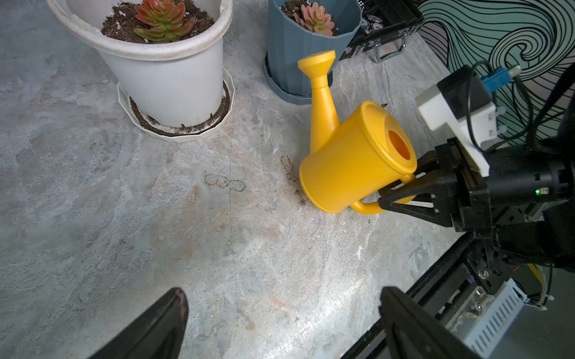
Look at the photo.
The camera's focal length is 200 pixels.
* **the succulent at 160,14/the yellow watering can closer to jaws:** The yellow watering can
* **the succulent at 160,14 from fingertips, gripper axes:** Left: 5.5 inches; up: 5.7 inches; forward: 8.7 inches
